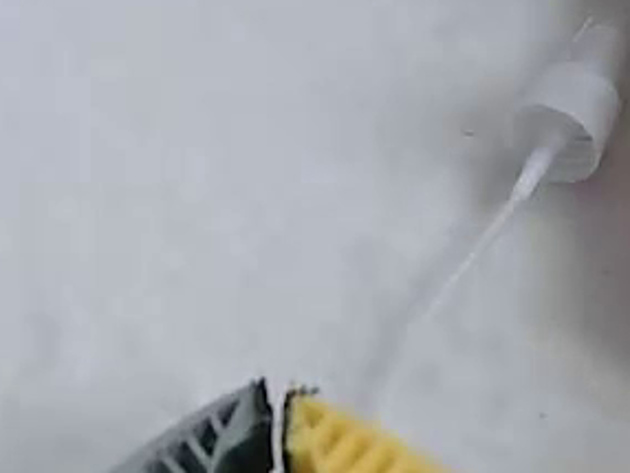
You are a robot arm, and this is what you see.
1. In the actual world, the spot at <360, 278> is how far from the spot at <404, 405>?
Estimated: 32 millimetres.
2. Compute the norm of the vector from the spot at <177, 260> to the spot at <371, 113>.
About 61 millimetres apart.
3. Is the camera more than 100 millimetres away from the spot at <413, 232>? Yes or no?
yes
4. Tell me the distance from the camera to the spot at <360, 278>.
221 millimetres or so.
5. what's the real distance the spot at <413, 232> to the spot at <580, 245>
Just about 37 millimetres.
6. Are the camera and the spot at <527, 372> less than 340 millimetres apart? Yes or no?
yes
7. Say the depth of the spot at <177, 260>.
Depth: 229 millimetres.
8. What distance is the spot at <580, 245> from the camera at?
219 millimetres or so.
